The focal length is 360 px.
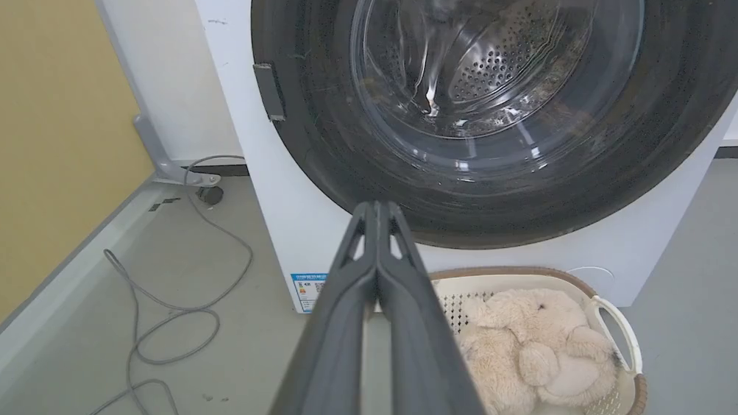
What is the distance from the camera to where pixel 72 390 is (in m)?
0.663

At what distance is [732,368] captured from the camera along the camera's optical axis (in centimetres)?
54.7

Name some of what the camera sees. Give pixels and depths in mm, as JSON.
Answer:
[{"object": "perforated steel drum", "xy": [499, 60], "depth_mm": 416}, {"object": "yellow wall", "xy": [6, 120], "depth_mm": 685}]

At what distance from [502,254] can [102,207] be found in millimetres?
955

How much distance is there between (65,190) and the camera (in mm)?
820

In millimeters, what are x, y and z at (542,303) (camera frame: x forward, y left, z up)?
(512, -250, -139)

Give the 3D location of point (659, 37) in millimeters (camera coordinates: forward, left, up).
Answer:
(325, -287, 168)

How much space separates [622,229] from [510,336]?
22.9 centimetres

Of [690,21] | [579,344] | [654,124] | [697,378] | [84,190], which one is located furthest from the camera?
[84,190]

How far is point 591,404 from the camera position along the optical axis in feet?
1.494

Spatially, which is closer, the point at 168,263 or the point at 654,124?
the point at 654,124

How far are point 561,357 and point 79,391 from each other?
806mm

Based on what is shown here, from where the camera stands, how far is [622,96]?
14.65 inches

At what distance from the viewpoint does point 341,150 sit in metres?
0.436

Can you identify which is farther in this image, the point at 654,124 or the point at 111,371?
the point at 111,371

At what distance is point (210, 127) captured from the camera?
42.20 inches

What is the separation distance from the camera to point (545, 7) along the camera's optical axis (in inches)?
14.47

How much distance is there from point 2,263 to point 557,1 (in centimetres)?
102.3
